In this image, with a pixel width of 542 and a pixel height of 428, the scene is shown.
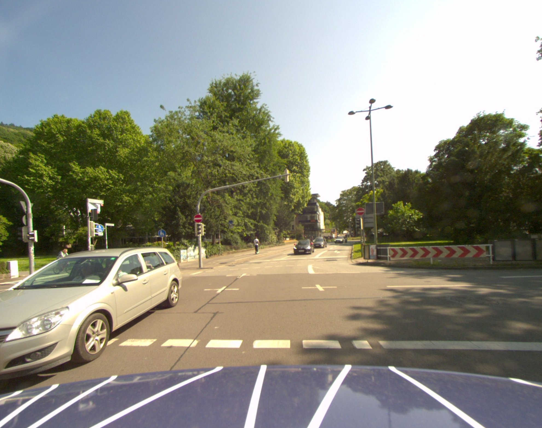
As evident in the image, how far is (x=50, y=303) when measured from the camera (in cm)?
320

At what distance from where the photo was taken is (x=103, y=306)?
342 centimetres

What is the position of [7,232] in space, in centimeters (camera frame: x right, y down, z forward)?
(-2595, 185, 2372)

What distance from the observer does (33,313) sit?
2.91 m

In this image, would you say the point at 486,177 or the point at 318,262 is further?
the point at 486,177

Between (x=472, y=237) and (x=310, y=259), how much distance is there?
13851mm

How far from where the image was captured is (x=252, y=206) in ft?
119

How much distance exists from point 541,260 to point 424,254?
412 cm

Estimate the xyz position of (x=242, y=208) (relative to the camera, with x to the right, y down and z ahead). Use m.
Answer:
(-3.83, -0.63, 32.99)

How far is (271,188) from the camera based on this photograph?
1440 inches

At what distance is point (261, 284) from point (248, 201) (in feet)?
83.0

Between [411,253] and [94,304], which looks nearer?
[94,304]

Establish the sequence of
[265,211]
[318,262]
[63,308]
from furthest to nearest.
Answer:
[265,211] > [318,262] > [63,308]

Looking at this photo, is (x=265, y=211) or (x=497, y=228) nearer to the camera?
(x=497, y=228)

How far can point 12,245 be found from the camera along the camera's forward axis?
168ft

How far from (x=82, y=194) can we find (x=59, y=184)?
15.9ft

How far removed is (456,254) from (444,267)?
77 centimetres

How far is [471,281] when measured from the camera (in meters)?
8.08

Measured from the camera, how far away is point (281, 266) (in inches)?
599

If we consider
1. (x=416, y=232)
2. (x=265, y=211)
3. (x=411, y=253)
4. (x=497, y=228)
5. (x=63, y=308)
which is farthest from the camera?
(x=416, y=232)

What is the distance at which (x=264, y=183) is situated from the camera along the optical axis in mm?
36787

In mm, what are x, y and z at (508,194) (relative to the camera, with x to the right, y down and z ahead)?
(18829, -1420, 20675)

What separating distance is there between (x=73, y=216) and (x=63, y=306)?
69.0 metres
